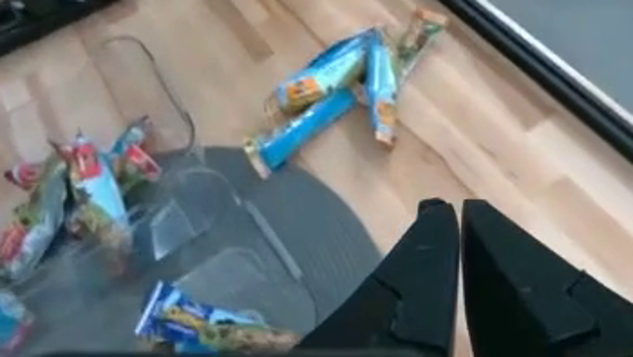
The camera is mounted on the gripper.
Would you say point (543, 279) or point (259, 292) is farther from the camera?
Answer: point (259, 292)
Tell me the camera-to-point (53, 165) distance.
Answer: 54.6 cm
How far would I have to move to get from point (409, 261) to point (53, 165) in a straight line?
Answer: 52.2 cm
